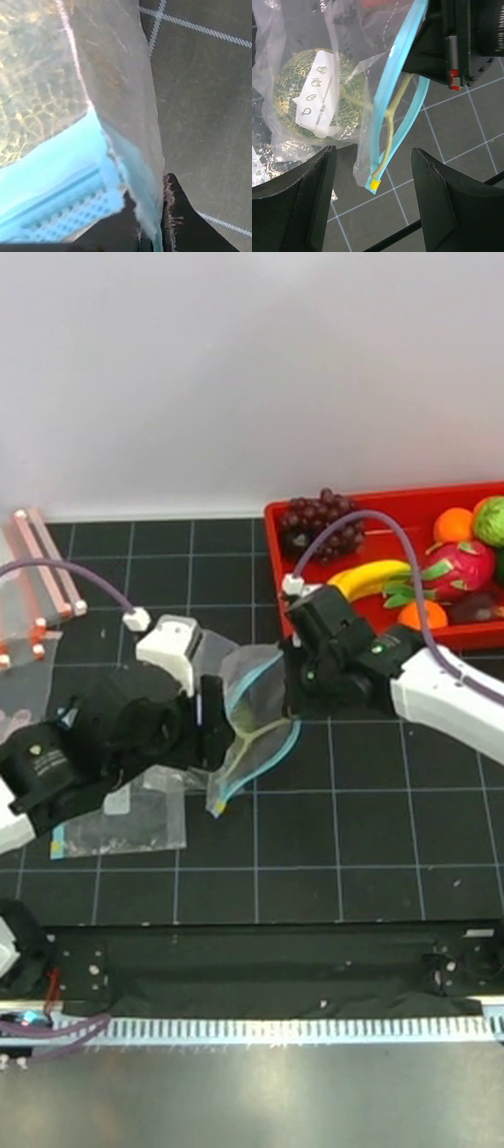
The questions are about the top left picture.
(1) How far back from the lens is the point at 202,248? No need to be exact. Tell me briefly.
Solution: The range from the camera to the point at 202,248 is 8 centimeters.
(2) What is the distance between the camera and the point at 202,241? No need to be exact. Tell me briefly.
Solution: The point at 202,241 has a depth from the camera of 8 centimeters.
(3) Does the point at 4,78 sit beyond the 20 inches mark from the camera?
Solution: No.
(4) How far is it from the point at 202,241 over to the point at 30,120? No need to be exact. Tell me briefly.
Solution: Between the point at 202,241 and the point at 30,120, the distance is 21 centimeters.
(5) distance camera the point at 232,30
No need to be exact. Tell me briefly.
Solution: The camera is separated from the point at 232,30 by 23 centimeters.
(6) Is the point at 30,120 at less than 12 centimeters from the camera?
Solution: No.
